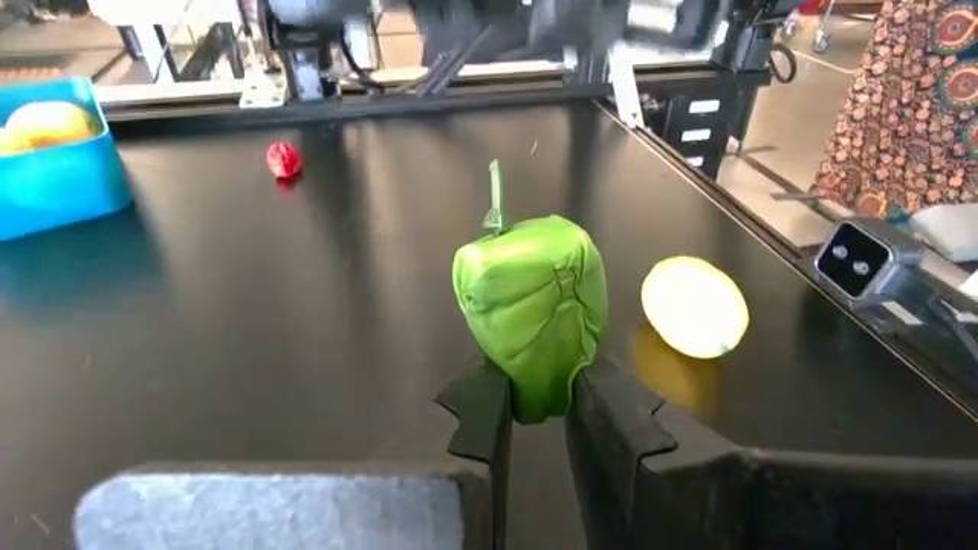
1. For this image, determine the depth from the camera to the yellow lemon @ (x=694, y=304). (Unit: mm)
277 millimetres
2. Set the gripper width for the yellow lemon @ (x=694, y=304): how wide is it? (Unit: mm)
61 millimetres
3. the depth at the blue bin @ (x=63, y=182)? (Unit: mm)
374 millimetres
